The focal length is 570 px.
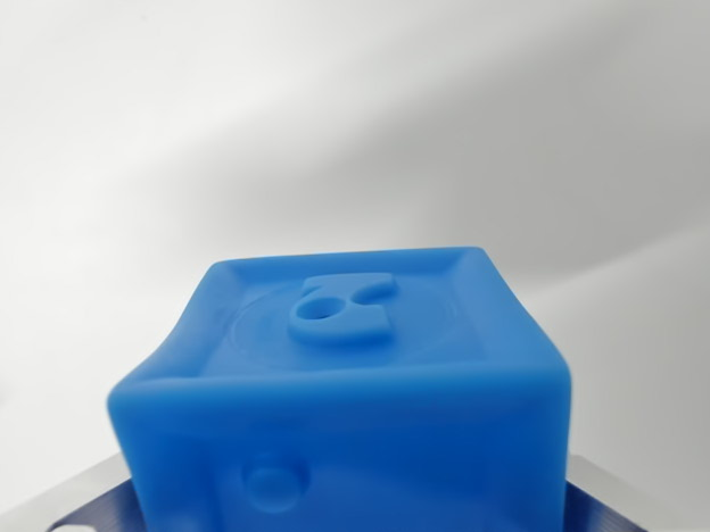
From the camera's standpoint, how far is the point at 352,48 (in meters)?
0.18

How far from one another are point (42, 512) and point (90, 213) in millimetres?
135

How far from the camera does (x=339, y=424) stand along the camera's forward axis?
7.1 cm

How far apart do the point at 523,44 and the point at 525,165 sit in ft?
0.12

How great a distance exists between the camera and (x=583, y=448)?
220 mm

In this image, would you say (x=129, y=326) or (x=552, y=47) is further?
(x=129, y=326)

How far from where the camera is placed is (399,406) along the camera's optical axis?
0.07 metres

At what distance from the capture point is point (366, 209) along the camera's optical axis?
0.640 feet

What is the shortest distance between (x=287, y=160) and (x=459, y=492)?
136 mm

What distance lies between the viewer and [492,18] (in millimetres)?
178

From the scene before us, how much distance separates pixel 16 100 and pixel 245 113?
0.07 metres

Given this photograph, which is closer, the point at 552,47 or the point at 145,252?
the point at 552,47

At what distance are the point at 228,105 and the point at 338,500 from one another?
14.3 cm

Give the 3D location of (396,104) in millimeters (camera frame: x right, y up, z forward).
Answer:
(13, 52, 185)

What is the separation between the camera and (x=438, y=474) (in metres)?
0.07

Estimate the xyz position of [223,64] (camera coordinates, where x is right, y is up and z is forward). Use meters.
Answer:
(-0.041, 0.063, 0.182)

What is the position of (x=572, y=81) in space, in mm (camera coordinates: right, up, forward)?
(69, 59, 182)

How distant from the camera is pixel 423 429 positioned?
7.2cm

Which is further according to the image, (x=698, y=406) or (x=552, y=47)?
(x=698, y=406)

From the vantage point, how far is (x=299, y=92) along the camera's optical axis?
0.606ft

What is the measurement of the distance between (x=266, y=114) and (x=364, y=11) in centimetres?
4.4
